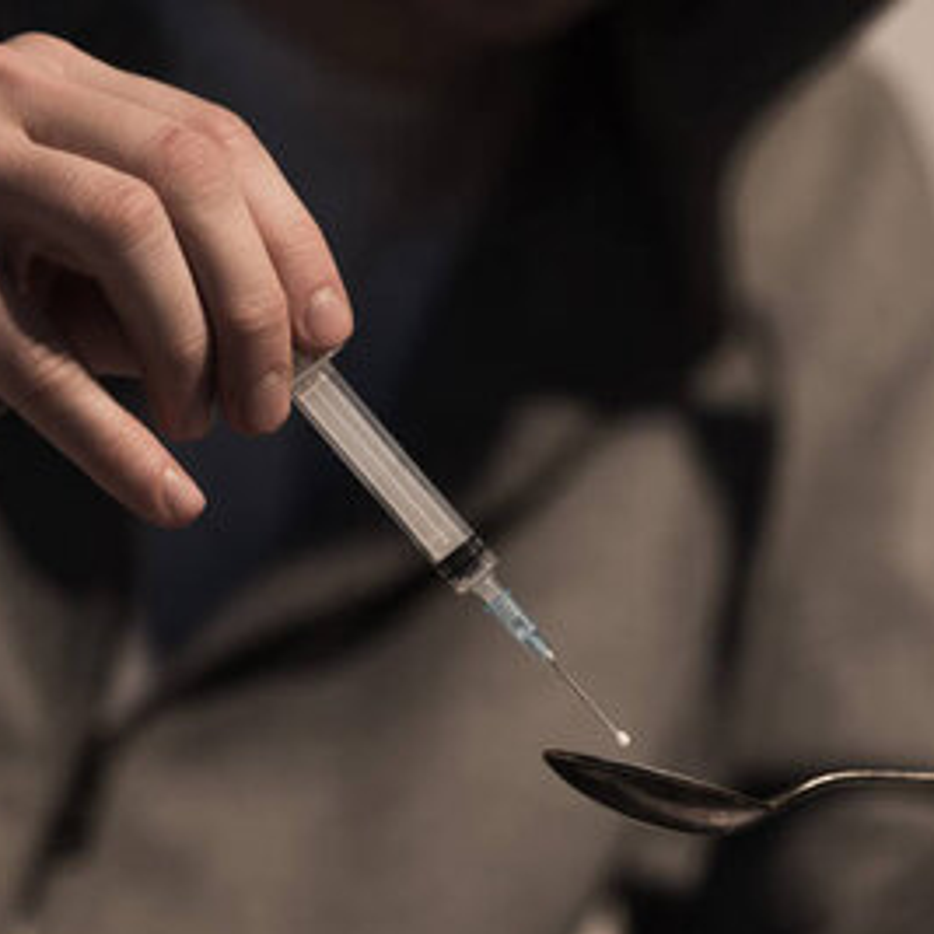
| closest to lens, point (592, 617) or the metal spoon near (739, 806) | the metal spoon near (739, 806) |
| depth of the syringe near (421, 512) | 70.8 centimetres |
| point (43, 159) depth value | 62.1 centimetres |
| distance between the syringe near (421, 512) and the metal spoon near (739, 806) | 9.8 centimetres |
